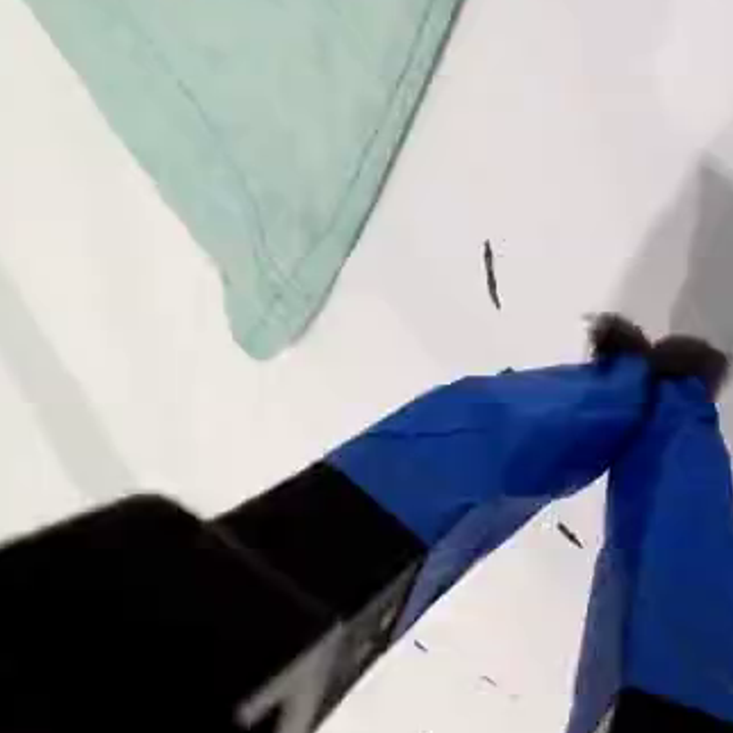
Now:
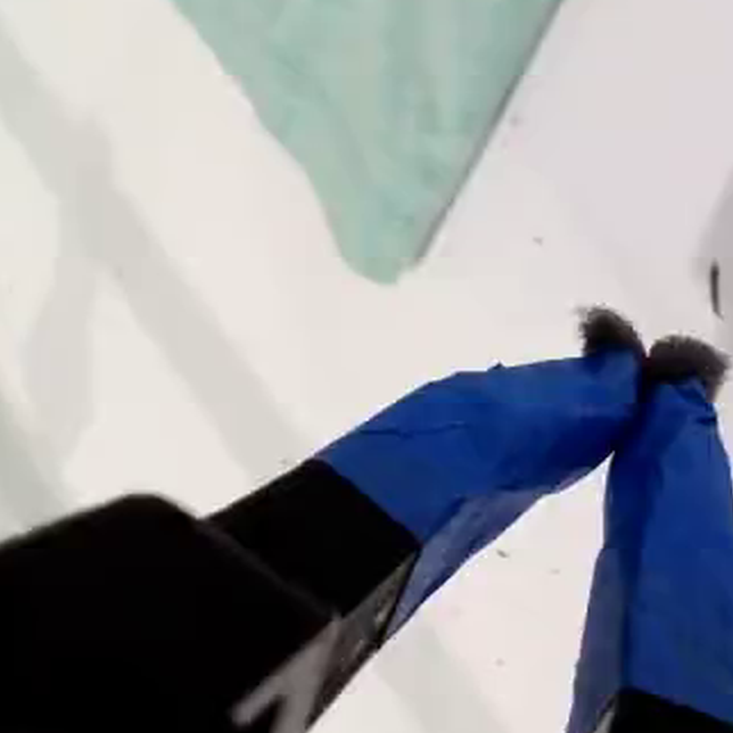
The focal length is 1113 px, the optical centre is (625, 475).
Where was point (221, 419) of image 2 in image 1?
[75, 467]
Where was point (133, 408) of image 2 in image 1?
[3, 456]
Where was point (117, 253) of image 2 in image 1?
out of view
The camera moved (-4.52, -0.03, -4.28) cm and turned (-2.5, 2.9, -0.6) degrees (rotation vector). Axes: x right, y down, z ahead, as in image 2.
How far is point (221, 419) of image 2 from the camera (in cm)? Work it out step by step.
Same point in image 1: (75, 467)
Lens distortion: small
Corrected for the turn = (75, 467) rotated by (2.5, -2.9, 0.6) degrees = (3, 411)
Shift in x = 3 - 221 = -218 px
Pixels from centre = 3 - 625 = -622 px
Depth = (focal length · move right - pixels from centre · move ahead) / shift = (1113 · (-4.52) - (-622) · (-4.28)) / (-218) = (-5030.76 - 2662.16) / (-218) = -7692.92 / (-218) = 35.3 cm
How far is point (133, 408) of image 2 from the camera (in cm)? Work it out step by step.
Same point in image 1: (3, 456)
Lens distortion: small
Corrected for the turn = (3, 456) rotated by (2.5, -2.9, 0.6) degrees = (-74, 399)
Shift in x = -74 - 133 = -207 px
Pixels from centre = -74 - 625 = -699 px
Depth = (focal length · move right - pixels from centre · move ahead) / shift = (1113 · (-4.52) - (-699) · (-4.28)) / (-207) = (-5030.76 - 2991.72) / (-207) = -8022.48 / (-207) = 38.8 cm
